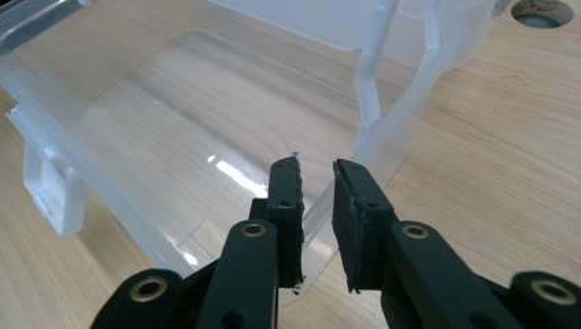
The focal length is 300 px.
Seen from the camera, the bottom tray at column 171, row 124 lies at a depth of 11 in.
Depth-wise, of the point at column 245, row 87 and the point at column 262, row 214, the nearer is the point at column 262, row 214.
The range offset of the point at column 182, row 47 beyond the point at column 472, row 174 is 6 in.
Out of the point at column 273, row 32 and the point at column 422, row 117, closest to the camera is the point at column 422, row 117.
The distance of the bottom tray at column 171, row 124 from the point at column 422, row 117 is about 9 in.
The actual distance between the point at column 273, row 32 and the point at column 262, row 214 is close to 12 in.
